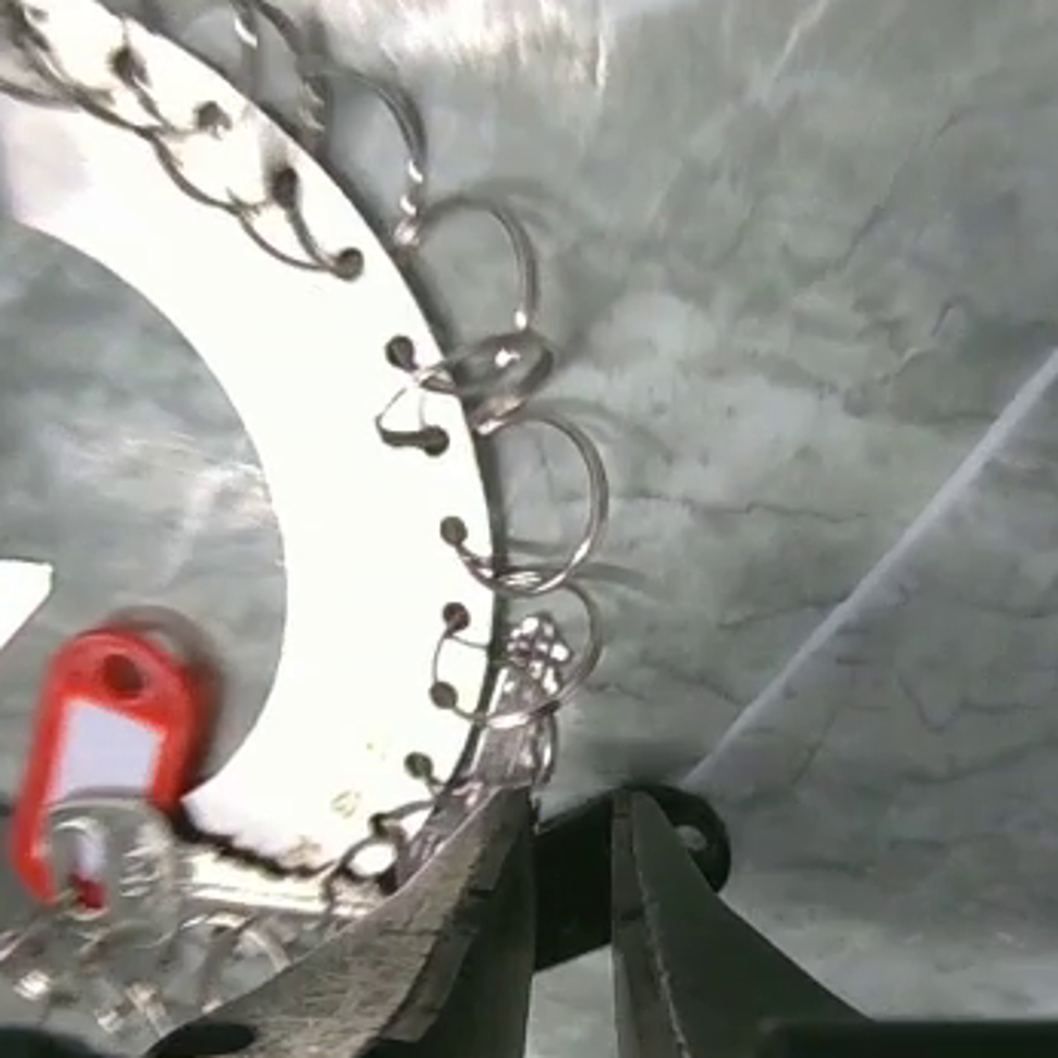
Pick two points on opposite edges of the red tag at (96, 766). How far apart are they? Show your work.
Real size ≈ 2.3 cm
Edges: (33, 751), (184, 789)
Apparent size = √((184 − 33)² + (789 − 751)²) = 156 px
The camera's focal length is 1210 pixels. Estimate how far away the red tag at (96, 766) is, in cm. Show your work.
Distance from the camera = focal length × real size ÷ apparent size = 1210 × 2.3 ÷ 156 = 17.8 cm
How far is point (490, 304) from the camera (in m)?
0.145
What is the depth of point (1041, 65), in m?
0.127
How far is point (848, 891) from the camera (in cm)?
16.8
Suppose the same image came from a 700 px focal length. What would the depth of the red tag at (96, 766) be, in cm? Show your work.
Distance from the camera = focal length × real size ÷ apparent size = 700 × 2.3 ÷ 156 = 10.3 cm
